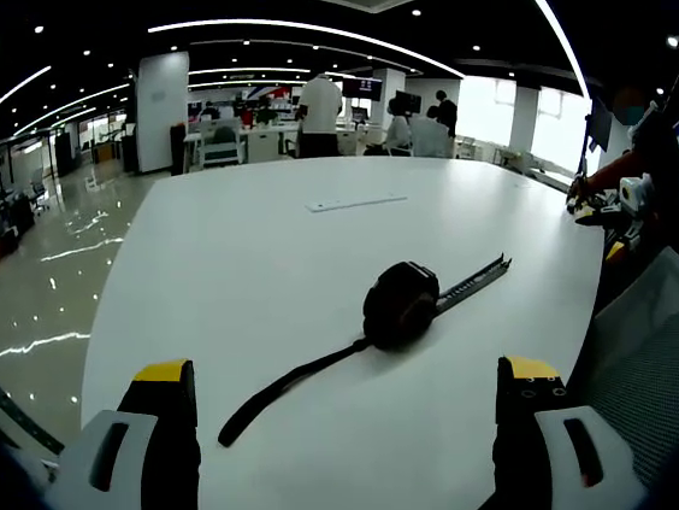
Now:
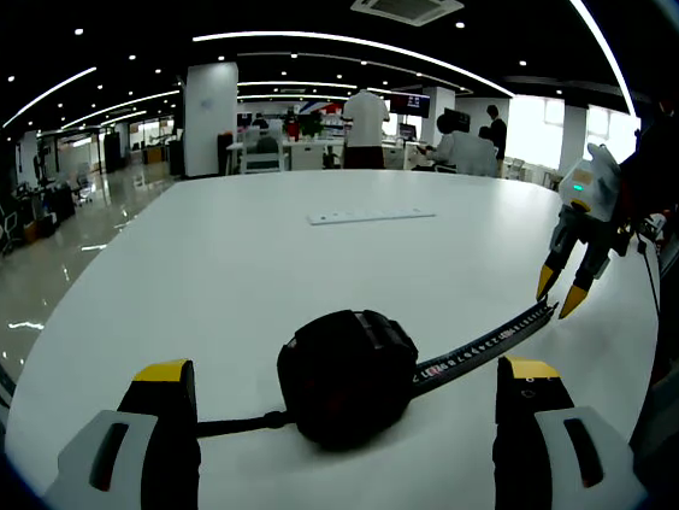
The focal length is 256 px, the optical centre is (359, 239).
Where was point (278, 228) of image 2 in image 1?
[287, 217]
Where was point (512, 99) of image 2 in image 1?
[462, 80]
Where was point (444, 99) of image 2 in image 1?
[395, 81]
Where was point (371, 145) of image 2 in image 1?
[327, 131]
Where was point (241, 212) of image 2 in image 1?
[244, 205]
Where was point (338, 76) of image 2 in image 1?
[289, 61]
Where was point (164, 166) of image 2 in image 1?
[115, 164]
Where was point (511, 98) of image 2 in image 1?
[461, 79]
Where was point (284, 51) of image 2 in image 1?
[237, 38]
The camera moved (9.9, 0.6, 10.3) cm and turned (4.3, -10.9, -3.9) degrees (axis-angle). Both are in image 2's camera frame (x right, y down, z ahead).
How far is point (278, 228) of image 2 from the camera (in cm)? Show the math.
Match in image 1: (287, 217)
Lens distortion: small
Without the rotation = (287, 217) rotated by (-4.3, 10.9, 3.9) degrees = (339, 234)
Parallax in x = 339 − 278 = 61 px
Pixels from centre = 339 − 359 = -20 px
Depth = (focal length × move right − pixels from centre × move ahead) / parallax = (256 × 9.9 − (-20) × 10.3) / 61 = (2534.4 − (-206)) / 61 = 2740.4 / 61 = 44.9 cm
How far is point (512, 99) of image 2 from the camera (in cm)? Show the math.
Match in image 1: (462, 80)
Lens distortion: too large to triangulate
Depth ≈ 500.7 cm
